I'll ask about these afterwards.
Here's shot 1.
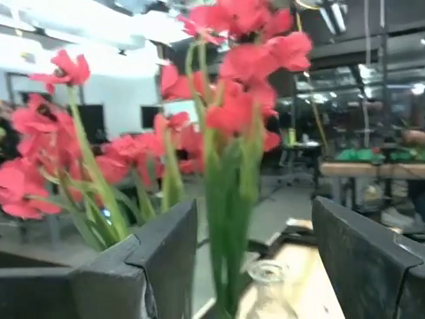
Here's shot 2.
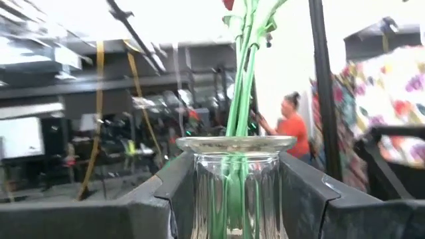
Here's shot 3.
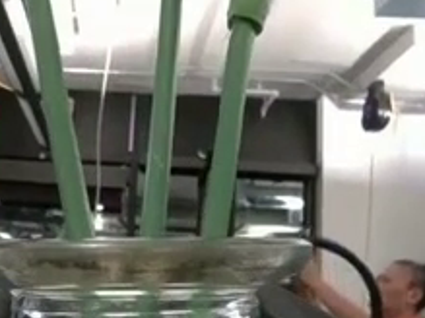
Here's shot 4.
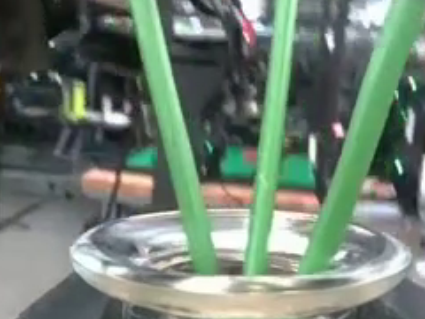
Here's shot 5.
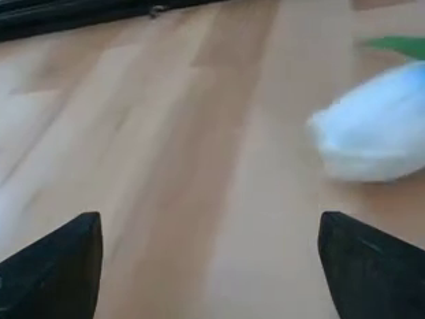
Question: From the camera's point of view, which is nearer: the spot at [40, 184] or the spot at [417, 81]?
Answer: That would be the spot at [417, 81].

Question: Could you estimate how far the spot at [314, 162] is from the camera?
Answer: Maybe 0.16 meters.

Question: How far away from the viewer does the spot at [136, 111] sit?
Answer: Around 0.23 meters.

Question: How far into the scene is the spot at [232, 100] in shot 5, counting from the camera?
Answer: Roughly 0.21 meters.

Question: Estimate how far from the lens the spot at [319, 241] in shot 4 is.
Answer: 0.09 meters or so.

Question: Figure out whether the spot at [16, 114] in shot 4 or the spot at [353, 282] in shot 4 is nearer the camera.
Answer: The spot at [353, 282] in shot 4, it seems.

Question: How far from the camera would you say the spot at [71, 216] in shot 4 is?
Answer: Depth: 4.13 meters.

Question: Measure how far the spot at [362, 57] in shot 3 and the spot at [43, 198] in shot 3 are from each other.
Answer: It comes to 2.62 meters.

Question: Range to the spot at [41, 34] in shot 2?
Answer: Its depth is about 3.09 meters.

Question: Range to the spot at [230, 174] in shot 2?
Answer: Roughly 0.08 meters.

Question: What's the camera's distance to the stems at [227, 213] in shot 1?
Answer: About 0.17 meters.

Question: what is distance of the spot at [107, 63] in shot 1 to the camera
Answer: 4.30 meters from the camera.

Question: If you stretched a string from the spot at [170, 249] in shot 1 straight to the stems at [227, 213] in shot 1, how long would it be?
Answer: Somewhere around 0.09 meters.

